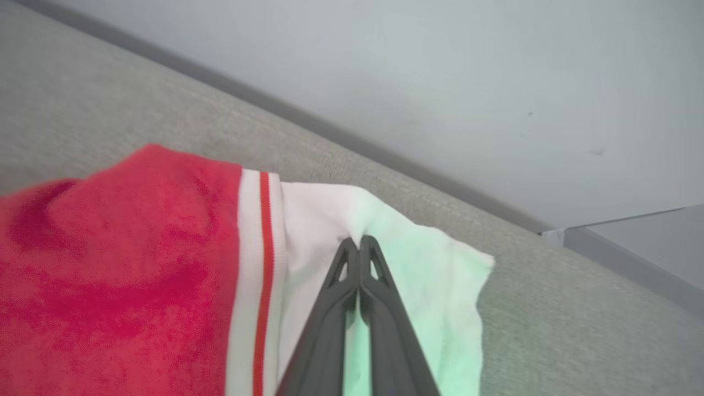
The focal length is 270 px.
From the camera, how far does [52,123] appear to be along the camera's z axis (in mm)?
145

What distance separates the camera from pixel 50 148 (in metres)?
0.14

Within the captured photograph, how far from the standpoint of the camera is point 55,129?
14.4 centimetres

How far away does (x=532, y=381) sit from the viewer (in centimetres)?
13.9

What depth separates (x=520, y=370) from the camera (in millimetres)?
139

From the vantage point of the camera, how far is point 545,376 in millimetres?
140

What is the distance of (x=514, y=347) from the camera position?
14.2 centimetres
